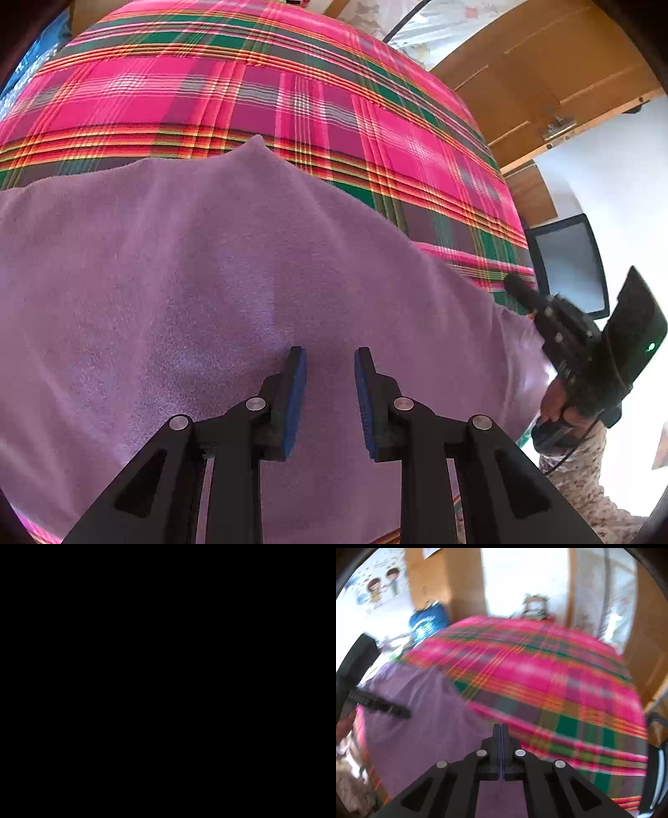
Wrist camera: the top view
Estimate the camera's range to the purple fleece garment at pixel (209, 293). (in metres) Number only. 0.106
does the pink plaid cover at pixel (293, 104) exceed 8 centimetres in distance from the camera Yes
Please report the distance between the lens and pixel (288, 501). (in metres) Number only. 0.093
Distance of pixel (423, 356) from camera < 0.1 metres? No
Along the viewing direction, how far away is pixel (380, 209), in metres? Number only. 0.182
